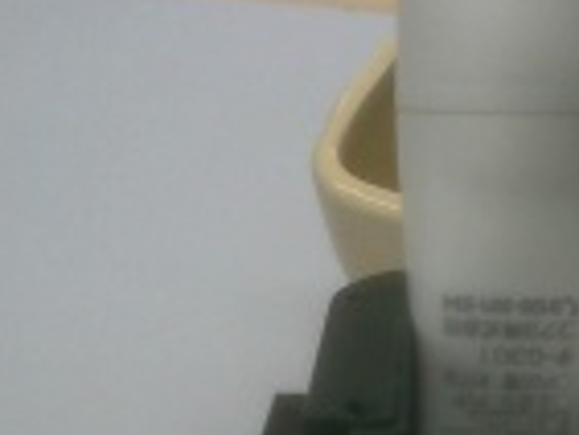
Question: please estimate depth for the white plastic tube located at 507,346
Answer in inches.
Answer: Approximately 3.3 in.

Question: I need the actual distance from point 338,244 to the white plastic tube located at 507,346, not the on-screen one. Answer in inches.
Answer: Approximately 3.4 in.

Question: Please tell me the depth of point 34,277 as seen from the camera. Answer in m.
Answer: Approximately 0.328 m.

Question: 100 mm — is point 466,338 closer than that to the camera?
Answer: Yep.

